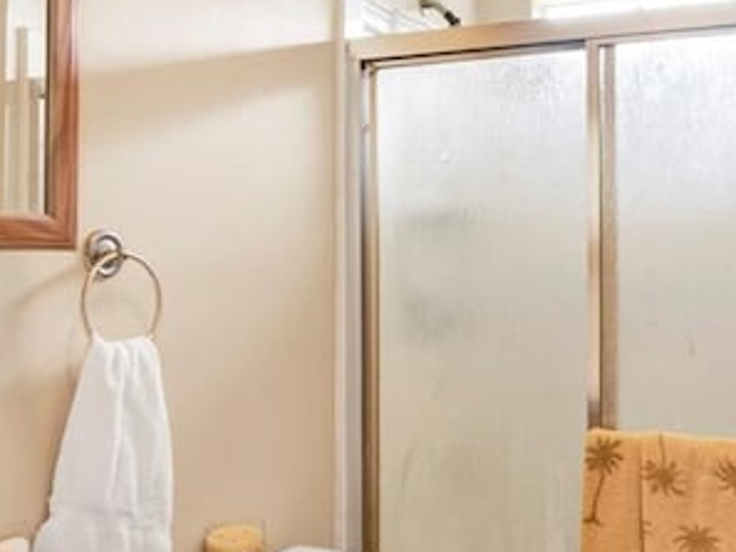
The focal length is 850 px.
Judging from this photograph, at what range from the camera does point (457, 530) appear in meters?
2.01

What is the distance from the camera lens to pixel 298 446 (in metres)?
1.93

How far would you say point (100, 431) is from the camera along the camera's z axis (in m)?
1.28

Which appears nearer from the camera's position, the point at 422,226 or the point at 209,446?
the point at 209,446

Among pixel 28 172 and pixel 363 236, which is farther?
pixel 363 236

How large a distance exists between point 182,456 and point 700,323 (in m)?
1.05

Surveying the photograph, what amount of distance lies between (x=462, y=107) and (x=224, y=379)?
828 millimetres

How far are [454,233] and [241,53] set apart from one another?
633 millimetres

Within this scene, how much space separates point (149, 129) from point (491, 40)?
0.83 metres

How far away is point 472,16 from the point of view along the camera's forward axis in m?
2.89

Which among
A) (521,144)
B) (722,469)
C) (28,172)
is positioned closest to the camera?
(28,172)

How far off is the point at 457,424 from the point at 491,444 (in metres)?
0.10

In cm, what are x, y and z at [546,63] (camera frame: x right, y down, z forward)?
(40, -47, 186)

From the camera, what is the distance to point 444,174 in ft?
6.54

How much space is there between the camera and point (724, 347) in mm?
1689

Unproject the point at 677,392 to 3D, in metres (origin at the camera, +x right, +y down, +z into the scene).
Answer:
(0.64, 0.24, 1.74)

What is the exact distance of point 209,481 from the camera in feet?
5.36

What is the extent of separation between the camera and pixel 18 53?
3.87 ft

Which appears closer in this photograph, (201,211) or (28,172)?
(28,172)

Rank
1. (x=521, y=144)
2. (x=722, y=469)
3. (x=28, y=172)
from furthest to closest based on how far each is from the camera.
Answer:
1. (x=521, y=144)
2. (x=722, y=469)
3. (x=28, y=172)

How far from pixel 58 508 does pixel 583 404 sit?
1.08m

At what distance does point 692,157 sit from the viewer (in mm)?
1704

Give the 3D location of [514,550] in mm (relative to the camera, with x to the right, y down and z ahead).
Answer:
(336, 626, 1941)
